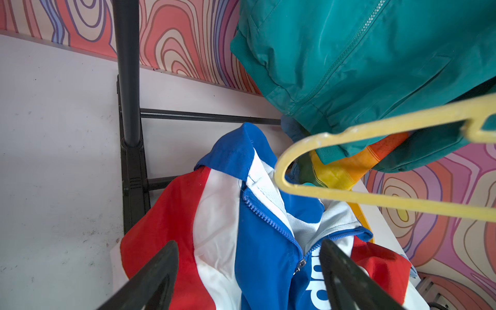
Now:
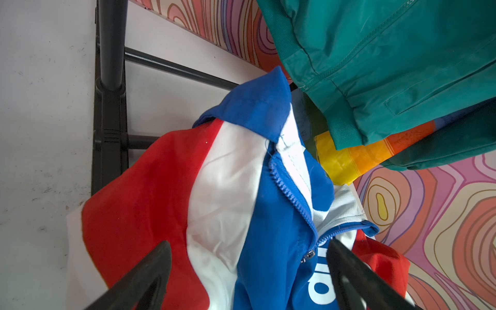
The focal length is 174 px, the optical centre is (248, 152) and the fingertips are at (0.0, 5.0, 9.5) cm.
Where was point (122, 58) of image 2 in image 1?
[138, 119]
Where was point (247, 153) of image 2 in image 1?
[228, 190]
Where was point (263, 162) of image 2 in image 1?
[239, 195]
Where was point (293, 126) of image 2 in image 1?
[259, 165]
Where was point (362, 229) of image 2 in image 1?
[357, 235]
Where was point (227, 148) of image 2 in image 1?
[215, 187]
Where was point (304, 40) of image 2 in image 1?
[279, 80]
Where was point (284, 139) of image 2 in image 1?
[252, 177]
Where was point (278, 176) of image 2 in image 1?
[252, 204]
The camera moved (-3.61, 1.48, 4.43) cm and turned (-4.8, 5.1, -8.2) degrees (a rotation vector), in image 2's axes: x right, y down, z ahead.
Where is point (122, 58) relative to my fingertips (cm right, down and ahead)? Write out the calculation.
Same point in image 1: (138, 119)
Lens distortion: small, but non-square pixels can throw off triangulation
Depth by eye ≈ 21.5 cm
Right of the camera ≈ -15.8 cm
Down from the camera ≈ -11.0 cm
From the fingertips = (right, down, depth) − fingertips = (-15.8, -11.0, 21.5) − (0.0, 5.0, 9.5) = (-15.8, -16.0, 12.0) cm
Between the fingers? no
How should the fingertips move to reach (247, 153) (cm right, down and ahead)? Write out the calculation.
Same point in image 1: (228, 190)
Lens distortion: small
Corrected for the turn = (228, 190) rotated by (4.8, -5.1, 8.2) degrees = (208, 171)
Disparity in x = 208 − 247 = -39 px
Pixels from centre = 208 − 248 = -40 px
Depth = (focal length × move right − pixels from centre × move ahead) ÷ disparity = (174 × (-3.61) − (-40) × 4.43) ÷ (-39) = (-628.14 − (-177.2)) ÷ (-39) = -450.94 ÷ (-39) = 11.6 cm
Right of the camera = (x − centre x) × depth ÷ focal length = (247 − 248) × 11.6 ÷ 174 = -0.1 cm
Down from the camera = (y − centre y) × depth ÷ focal length = (153 − 152) × 11.6 ÷ 174 = 0.1 cm
From the fingertips = (right, down, depth) − fingertips = (-0.1, 0.1, 11.6) − (0.0, 5.0, 9.5) = (-0.1, -4.9, 2.1) cm
Between the fingers? no
